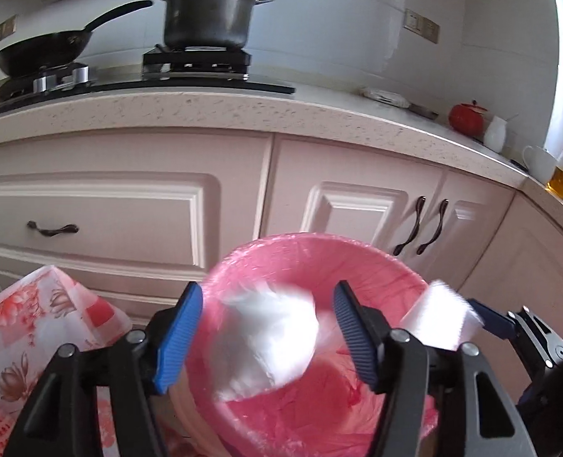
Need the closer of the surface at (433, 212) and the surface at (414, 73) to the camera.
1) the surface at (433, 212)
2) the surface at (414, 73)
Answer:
1
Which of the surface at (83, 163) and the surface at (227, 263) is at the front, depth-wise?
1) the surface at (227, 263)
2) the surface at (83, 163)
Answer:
1
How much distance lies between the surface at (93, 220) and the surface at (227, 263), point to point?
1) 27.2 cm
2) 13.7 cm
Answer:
1
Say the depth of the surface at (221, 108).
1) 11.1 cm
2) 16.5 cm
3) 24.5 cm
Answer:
3
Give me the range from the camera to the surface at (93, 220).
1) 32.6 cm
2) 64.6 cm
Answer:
1
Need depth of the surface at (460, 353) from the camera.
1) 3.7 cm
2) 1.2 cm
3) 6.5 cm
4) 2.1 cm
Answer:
3
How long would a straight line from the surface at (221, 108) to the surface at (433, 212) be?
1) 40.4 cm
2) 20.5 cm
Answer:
1
